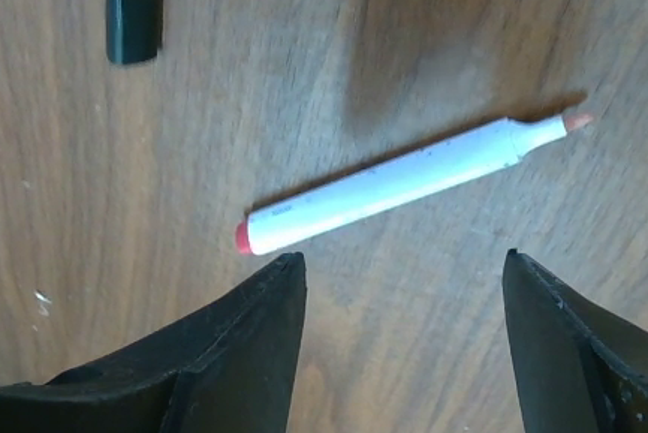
object width the pink marker at (491, 149): 0.5 inches.
the pink marker at (491, 149) max extent: 4.4 inches.
the pink marker at (491, 149) camera distance: 6.1 inches.
